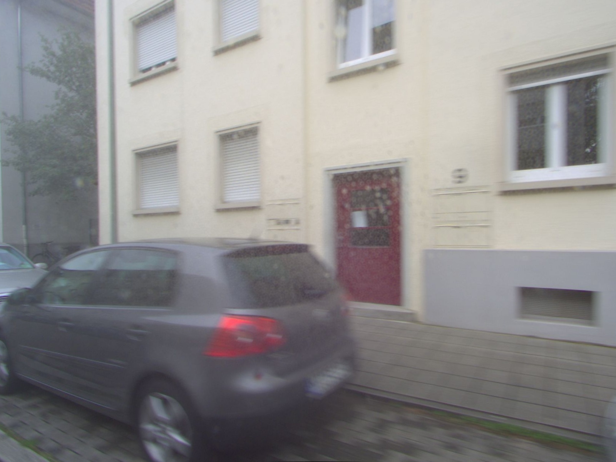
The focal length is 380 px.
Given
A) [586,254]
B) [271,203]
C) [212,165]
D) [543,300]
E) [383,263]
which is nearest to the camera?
[586,254]

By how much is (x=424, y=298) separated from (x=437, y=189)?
155 cm

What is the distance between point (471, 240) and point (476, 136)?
4.48 feet

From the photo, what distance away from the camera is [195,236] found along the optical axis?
8218 millimetres

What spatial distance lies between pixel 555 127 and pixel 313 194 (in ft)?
12.1

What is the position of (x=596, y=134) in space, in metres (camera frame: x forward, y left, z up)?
(7.90, -6.07, 1.95)

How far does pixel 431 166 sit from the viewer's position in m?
5.46

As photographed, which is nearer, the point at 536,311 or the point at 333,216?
the point at 536,311

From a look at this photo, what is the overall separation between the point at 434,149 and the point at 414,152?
356mm

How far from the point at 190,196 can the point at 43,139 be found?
7.71 metres

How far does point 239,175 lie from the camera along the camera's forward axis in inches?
305

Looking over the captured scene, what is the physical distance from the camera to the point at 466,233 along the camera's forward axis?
17.0ft

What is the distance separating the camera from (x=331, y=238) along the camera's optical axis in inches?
260

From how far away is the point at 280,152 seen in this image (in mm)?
6960

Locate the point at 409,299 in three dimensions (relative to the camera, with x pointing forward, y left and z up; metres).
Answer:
(5.72, -1.55, -1.00)

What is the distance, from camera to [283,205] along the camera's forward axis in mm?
6922

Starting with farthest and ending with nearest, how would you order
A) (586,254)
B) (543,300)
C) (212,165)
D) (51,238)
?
(51,238)
(212,165)
(543,300)
(586,254)

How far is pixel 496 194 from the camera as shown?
499 centimetres

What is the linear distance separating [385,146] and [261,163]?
242 centimetres

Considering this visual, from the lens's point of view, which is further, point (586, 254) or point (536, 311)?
point (536, 311)

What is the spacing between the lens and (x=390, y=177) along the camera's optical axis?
610 centimetres

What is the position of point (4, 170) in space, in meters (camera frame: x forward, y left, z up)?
(13.97, 11.04, 2.12)

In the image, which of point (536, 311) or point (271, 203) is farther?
point (271, 203)
